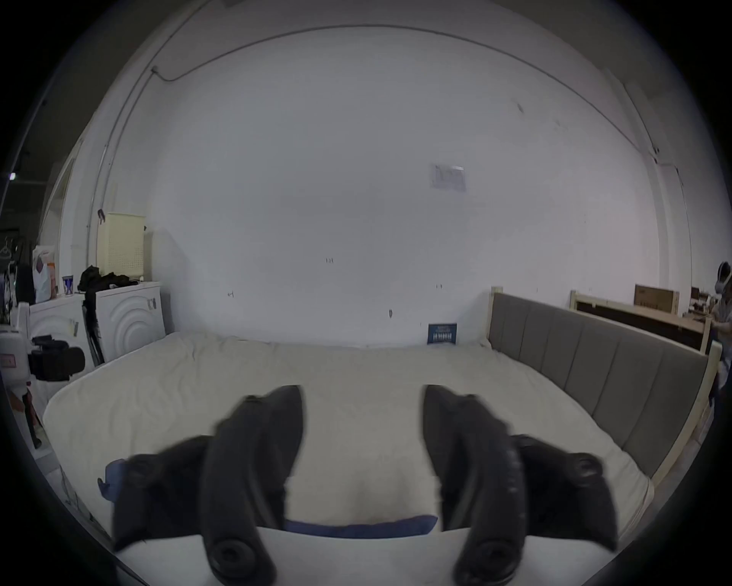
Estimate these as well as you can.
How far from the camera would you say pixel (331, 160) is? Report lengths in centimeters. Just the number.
108.9
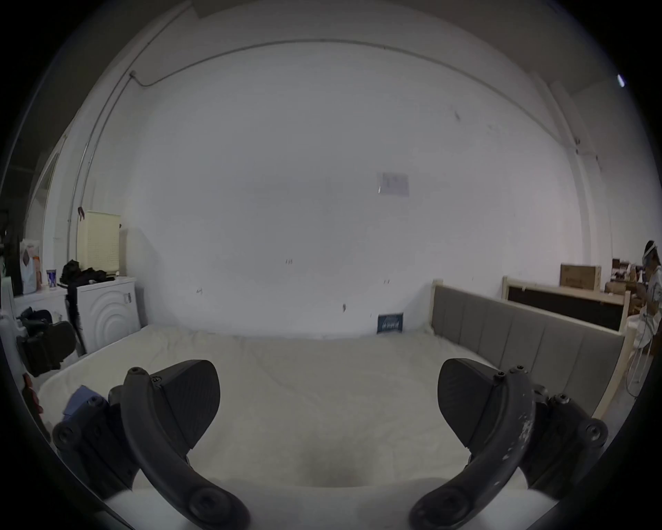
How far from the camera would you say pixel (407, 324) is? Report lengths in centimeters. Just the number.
123.8
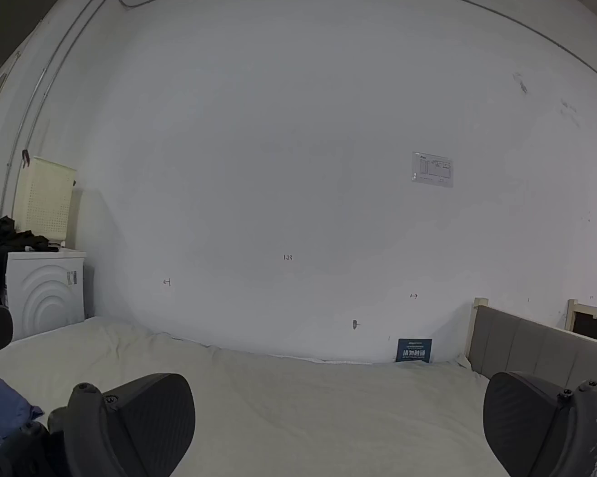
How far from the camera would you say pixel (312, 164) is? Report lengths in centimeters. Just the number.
121.9
